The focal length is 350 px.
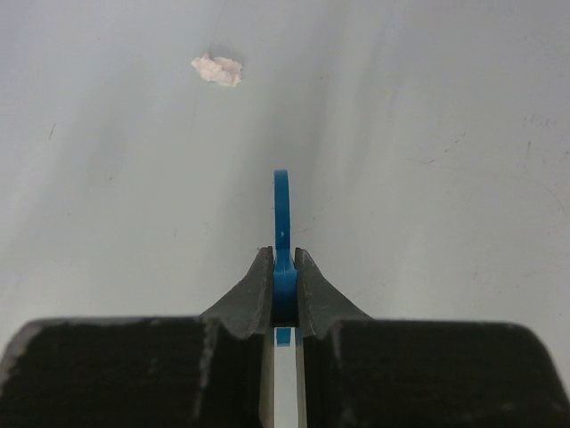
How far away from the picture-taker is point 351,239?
0.378 m

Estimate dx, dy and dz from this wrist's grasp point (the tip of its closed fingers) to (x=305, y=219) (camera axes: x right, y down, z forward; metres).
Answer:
(0.023, -0.008, 0.241)

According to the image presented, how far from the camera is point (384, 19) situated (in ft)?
1.379

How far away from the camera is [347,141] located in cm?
40.0

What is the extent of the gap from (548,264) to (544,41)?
24.6cm

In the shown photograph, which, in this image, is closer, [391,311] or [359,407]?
[359,407]

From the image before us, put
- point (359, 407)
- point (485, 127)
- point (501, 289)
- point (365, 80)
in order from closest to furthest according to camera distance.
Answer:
point (359, 407) → point (501, 289) → point (485, 127) → point (365, 80)

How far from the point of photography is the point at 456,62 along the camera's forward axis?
39.4 cm

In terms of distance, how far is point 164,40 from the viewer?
47.2 centimetres

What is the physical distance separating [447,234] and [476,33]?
0.237 meters

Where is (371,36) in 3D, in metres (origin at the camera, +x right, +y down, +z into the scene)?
(0.105, -0.212, 0.419)

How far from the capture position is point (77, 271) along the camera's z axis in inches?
16.88

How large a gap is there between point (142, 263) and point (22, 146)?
0.838 feet

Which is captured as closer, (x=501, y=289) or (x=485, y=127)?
(x=501, y=289)

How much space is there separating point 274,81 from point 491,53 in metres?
0.251

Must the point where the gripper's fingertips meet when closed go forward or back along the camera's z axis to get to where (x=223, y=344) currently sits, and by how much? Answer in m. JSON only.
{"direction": "back", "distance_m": 0.107}

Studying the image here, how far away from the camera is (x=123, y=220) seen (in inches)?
16.95

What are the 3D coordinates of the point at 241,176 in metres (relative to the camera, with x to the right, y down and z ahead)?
(-0.052, -0.041, 0.414)

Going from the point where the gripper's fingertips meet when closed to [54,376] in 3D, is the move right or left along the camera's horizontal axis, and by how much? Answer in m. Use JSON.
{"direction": "left", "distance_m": 0.020}

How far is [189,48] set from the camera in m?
0.462

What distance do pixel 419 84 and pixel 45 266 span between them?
509 mm

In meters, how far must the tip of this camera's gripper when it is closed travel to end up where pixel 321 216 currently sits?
0.243

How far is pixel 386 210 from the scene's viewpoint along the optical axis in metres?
0.377

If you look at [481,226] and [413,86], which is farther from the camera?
[413,86]

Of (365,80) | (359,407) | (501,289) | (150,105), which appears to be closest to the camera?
(359,407)

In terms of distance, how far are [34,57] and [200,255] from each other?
0.399 metres

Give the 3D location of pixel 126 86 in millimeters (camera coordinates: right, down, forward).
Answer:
(-215, -169, 469)
